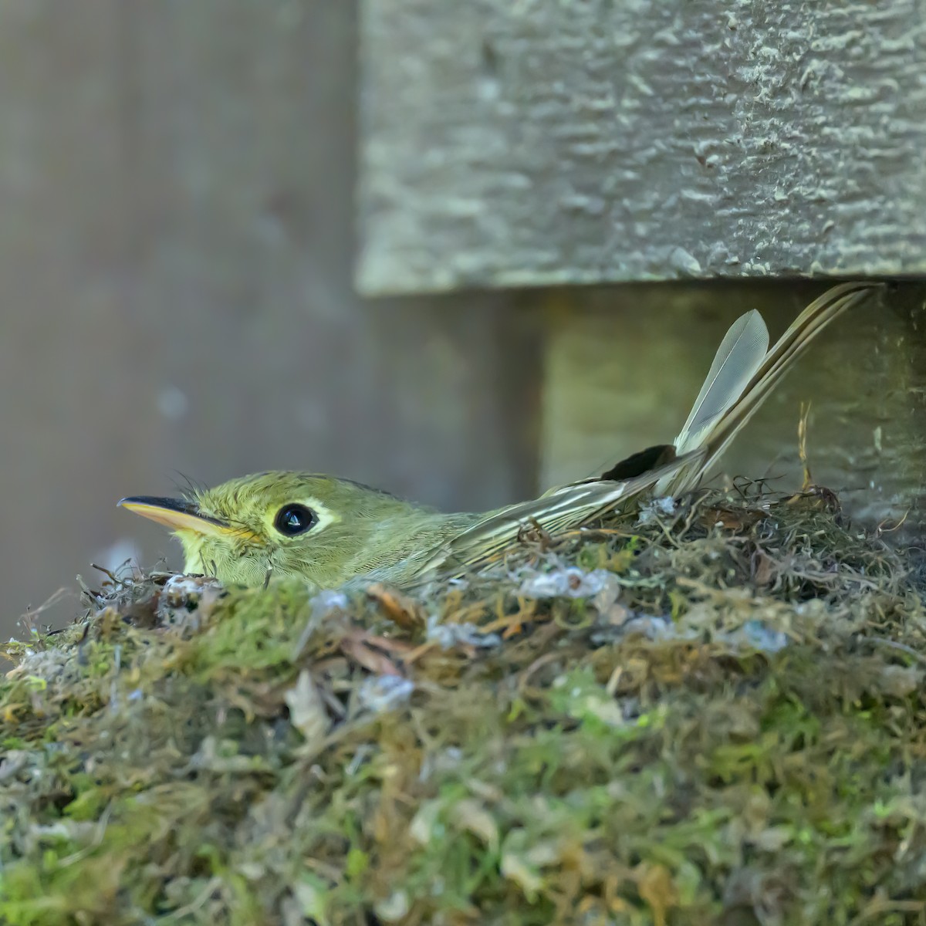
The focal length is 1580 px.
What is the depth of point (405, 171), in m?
0.184
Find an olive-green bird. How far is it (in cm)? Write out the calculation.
Pixel: (441, 539)
Endpoints: (185, 566), (869, 288)
Apparent size = √((869 − 185)² + (566 − 288)²) = 738 px
Real size ≈ 10.6 cm
Depth = focal length × real size / apparent size = 1580 × 10.6 / 738 = 22.7 cm
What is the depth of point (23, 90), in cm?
24.9
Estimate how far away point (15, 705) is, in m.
0.169
